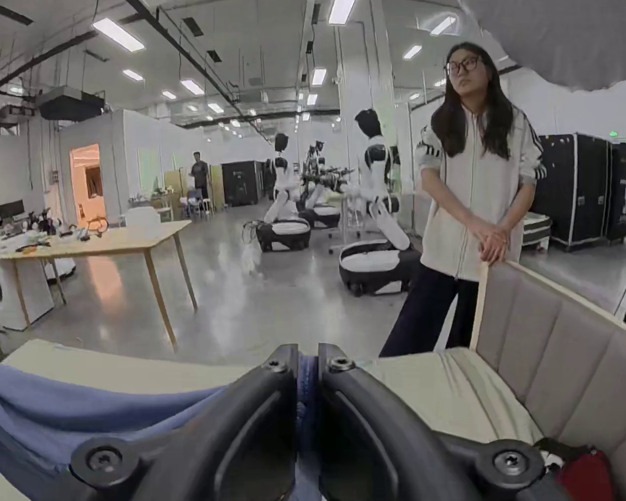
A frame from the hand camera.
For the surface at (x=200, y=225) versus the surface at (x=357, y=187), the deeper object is the surface at (x=200, y=225).
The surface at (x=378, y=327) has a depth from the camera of 6ft.
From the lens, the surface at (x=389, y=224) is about 8ft away.
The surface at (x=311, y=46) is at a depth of 18ft.
